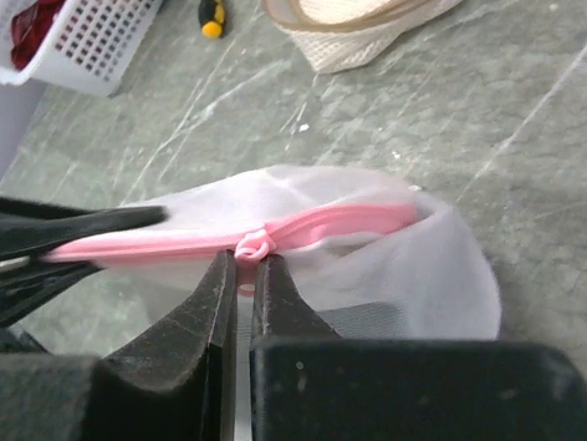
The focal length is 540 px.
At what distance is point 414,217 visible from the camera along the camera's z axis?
0.155m

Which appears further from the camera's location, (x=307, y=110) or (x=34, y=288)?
(x=307, y=110)

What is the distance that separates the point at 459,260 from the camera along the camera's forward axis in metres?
0.166

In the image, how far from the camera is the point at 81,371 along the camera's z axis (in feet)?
0.108

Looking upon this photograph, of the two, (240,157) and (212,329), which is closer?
(212,329)

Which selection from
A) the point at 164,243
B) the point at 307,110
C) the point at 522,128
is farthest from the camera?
the point at 307,110

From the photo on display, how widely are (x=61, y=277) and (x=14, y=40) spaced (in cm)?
60.3

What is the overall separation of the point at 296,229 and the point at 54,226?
80 mm

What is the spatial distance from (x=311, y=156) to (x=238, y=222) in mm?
246

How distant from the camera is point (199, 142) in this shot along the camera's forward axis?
0.476 meters

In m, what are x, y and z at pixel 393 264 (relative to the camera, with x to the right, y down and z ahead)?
(0.028, 0.012, 0.153)

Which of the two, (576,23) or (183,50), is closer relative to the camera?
(576,23)

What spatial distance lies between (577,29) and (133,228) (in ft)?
0.872

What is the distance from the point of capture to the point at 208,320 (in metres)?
0.094

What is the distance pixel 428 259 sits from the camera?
158mm

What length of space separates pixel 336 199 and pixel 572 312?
0.164m

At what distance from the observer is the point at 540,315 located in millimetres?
261

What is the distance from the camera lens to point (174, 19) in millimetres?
585

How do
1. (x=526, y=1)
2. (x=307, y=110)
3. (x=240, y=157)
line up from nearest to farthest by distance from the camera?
1. (x=526, y=1)
2. (x=307, y=110)
3. (x=240, y=157)

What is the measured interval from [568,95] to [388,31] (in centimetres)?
12.6

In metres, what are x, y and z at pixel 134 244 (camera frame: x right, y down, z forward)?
(-0.047, 0.007, 0.159)

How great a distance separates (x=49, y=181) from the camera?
2.088 ft

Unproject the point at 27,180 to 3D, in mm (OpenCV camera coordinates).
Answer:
(-340, -52, 676)
